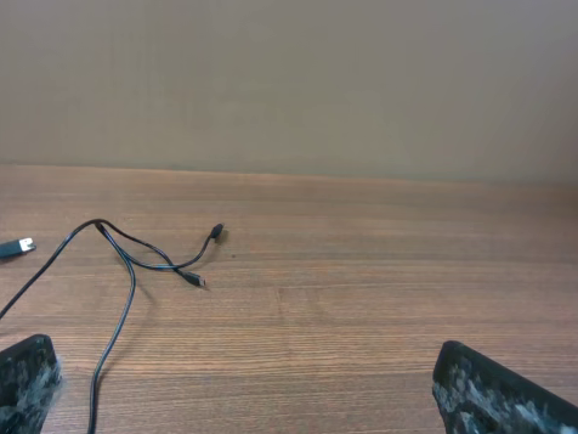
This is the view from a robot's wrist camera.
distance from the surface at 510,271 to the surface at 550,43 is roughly 375 millimetres
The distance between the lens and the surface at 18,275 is 351 millimetres.
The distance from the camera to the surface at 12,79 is 507 millimetres.
